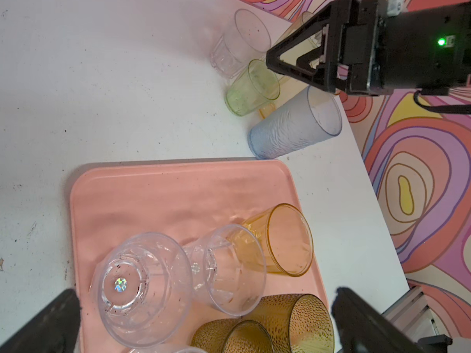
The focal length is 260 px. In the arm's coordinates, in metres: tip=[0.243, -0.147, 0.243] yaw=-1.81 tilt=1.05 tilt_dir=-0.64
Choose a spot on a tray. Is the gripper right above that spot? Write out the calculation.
Tray: at (179, 200)
Spot straight below the gripper: (101, 298)
Error right in the picture ≈ 0.106 m
Error up in the picture ≈ 0.111 m
Picture right, in the arm's axes = (cos(yaw), sin(yaw)) = (cos(-1.81), sin(-1.81)) = (-0.237, -0.972)
Picture up, in the arm's axes = (-sin(yaw), cos(yaw)) = (0.972, -0.237)
Move = error right × picture right + error up × picture up = 0.106 × (-0.237, -0.972) + 0.111 × (0.972, -0.237) = (0.083, -0.129) m
Goal = tip + move = (0.243, -0.147) + (0.083, -0.129) = (0.326, -0.276) m
Length of the move = √(0.083² + (-0.129)²) = 0.153 m
Lined up (within 0.02 m)? 0.153 ≥ 0.02, so no
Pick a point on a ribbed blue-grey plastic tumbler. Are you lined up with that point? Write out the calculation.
Ribbed blue-grey plastic tumbler: at (306, 120)
Spot straight below the gripper: (101, 298)
Error right in the picture ≈ 0.239 m
Error up in the picture ≈ 0.212 m
Picture right, in the arm's axes = (cos(yaw), sin(yaw)) = (cos(-1.81), sin(-1.81)) = (-0.237, -0.972)
Picture up, in the arm's axes = (-sin(yaw), cos(yaw)) = (0.972, -0.237)
Move = error right × picture right + error up × picture up = 0.239 × (-0.237, -0.972) + 0.212 × (0.972, -0.237) = (0.149, -0.283) m
Goal = tip + move = (0.243, -0.147) + (0.149, -0.283) = (0.392, -0.430) m
Length of the move = √(0.149² + (-0.283)²) = 0.320 m
Lined up (within 0.02 m)? 0.320 ≥ 0.02, so no
